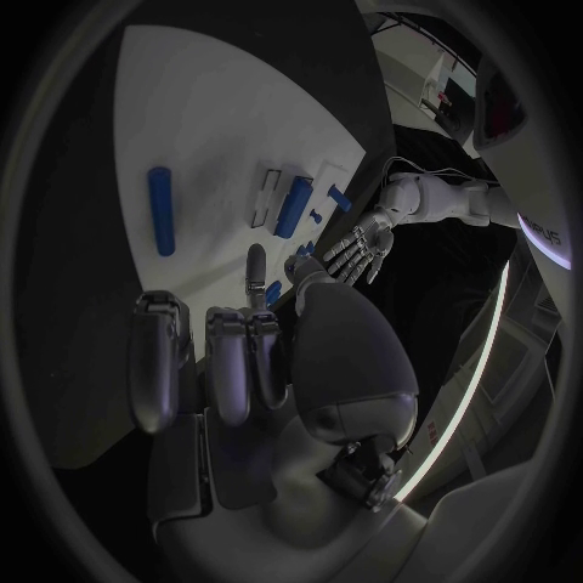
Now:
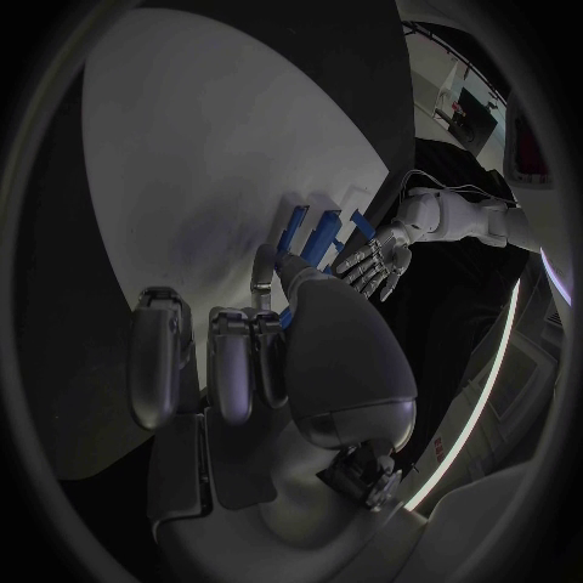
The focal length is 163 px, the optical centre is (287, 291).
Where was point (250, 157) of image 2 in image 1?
[228, 143]
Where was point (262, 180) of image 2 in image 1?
[239, 163]
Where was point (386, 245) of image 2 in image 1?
[369, 230]
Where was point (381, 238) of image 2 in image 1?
[364, 224]
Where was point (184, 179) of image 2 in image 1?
[173, 162]
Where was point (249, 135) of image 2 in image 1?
[226, 125]
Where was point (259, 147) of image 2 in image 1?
[235, 135]
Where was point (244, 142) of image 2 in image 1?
[222, 131]
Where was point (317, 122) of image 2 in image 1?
[287, 110]
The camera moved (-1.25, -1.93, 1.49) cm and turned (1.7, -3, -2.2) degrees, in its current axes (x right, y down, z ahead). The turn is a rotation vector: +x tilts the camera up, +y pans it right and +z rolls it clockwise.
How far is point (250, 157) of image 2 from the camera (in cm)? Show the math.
In image 1: (228, 143)
Lens distortion: too large to triangulate
Depth ≈ 8.7 cm
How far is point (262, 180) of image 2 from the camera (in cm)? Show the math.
In image 1: (239, 163)
Lens distortion: too large to triangulate
Depth ≈ 10.5 cm
